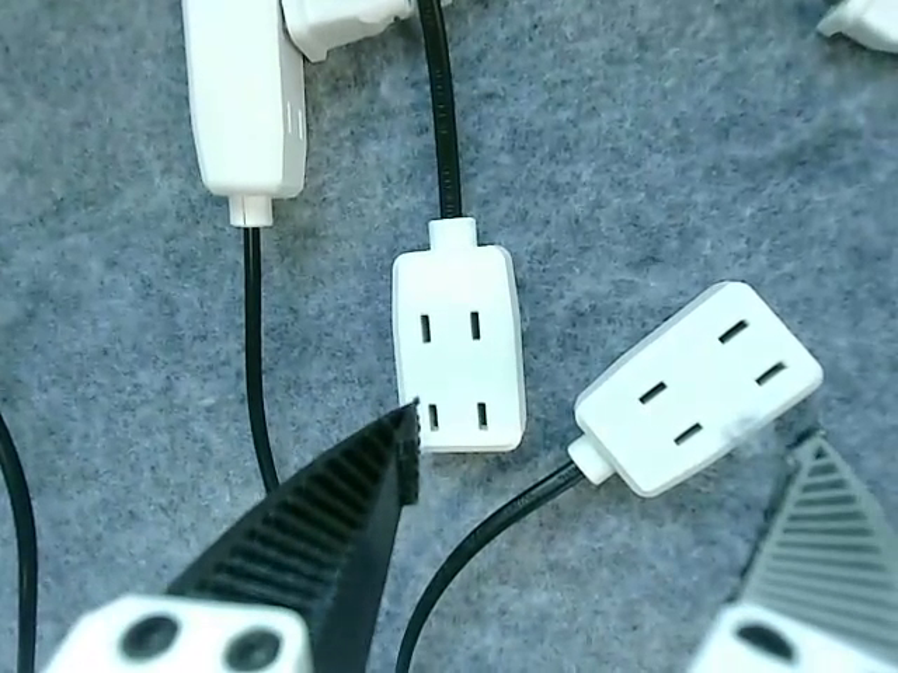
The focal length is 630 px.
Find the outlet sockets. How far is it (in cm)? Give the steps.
Pixel: (459, 368)
Edges: (448, 220), (464, 452)
Apparent span = sqrt((464 - 448)^2 + (452 - 220)^2) = 233 px
True span ≈ 6.1 cm
Distance from the camera = focal length * true span / apparent span = 630 * 6.1 / 233 = 16.5 cm
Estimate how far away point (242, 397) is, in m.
0.19
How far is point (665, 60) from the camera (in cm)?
16.7
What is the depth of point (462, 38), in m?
0.18
